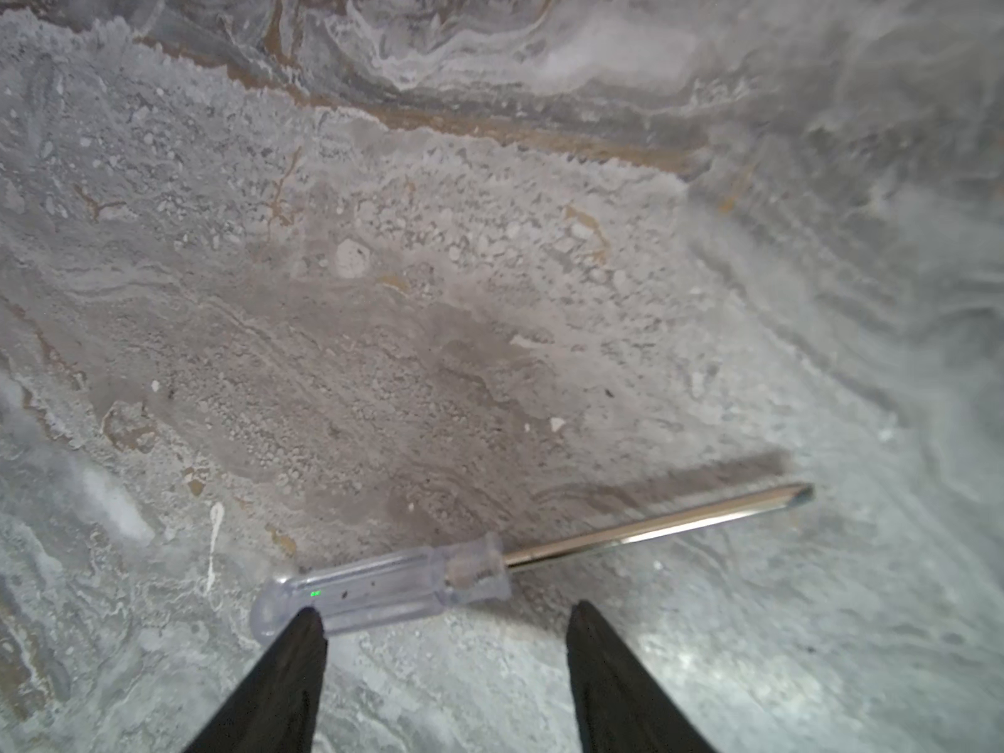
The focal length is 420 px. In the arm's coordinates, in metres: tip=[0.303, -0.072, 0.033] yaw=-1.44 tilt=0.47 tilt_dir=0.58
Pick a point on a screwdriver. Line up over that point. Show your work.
Screwdriver: pixel (400, 587)
Where the gripper would land: (456, 586)
Error right in the picture ≈ -0.016 m
Error up in the picture ≈ -0.002 m
Picture right, in the arm's axes = (cos(yaw), sin(yaw)) = (cos(-1.44), sin(-1.44)) = (0.130, -0.991)
Picture up, in the arm's axes = (-sin(yaw), cos(yaw)) = (0.991, 0.130)
Move = error right × picture right + error up × picture up = -0.016 × (0.130, -0.991) + (-0.002) × (0.991, 0.130) = (-0.004, 0.016) m
Target = tip + move = (0.303, -0.072) + (-0.004, 0.016) = (0.299, -0.056) m
Distance to move = √((-0.004)² + 0.016²) = 0.016 m
Lined up to begin with (within 0.02 m)? 0.016 < 0.02, so yes
